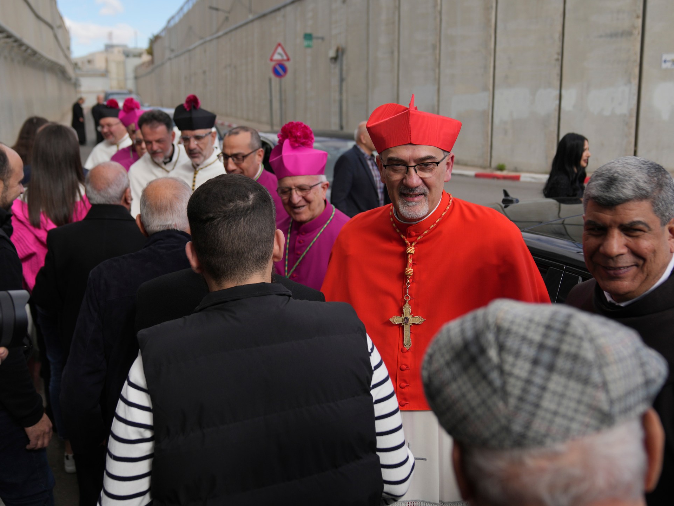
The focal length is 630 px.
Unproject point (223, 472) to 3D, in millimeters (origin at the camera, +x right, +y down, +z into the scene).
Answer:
(-290, 556, 1595)

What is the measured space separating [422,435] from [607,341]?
194cm

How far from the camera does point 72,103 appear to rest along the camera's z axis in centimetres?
4746

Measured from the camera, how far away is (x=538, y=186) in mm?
14264

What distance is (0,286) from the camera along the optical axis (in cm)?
257

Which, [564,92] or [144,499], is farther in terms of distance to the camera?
[564,92]

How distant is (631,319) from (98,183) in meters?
2.72

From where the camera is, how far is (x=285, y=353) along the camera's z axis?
5.53 ft

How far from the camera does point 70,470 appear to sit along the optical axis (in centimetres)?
394

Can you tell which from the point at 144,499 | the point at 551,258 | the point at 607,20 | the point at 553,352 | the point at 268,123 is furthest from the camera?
the point at 268,123

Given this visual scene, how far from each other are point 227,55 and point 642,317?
38623mm

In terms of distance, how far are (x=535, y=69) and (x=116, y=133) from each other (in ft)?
35.1

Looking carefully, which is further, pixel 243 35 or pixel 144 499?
pixel 243 35

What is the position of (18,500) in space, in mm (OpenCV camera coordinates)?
(-1400, 1087, 2713)

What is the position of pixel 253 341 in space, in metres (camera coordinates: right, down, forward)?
(-0.22, 0.23, 1.67)

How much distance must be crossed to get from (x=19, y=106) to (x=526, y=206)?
2083 cm

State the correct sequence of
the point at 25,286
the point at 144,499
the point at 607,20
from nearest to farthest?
the point at 144,499 < the point at 25,286 < the point at 607,20

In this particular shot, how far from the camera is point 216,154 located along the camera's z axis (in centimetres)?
614

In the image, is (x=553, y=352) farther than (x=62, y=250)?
No

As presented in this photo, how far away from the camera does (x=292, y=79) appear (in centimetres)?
2773

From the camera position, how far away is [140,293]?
237 centimetres

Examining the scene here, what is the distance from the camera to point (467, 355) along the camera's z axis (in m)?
0.96

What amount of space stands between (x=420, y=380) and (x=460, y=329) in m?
1.89
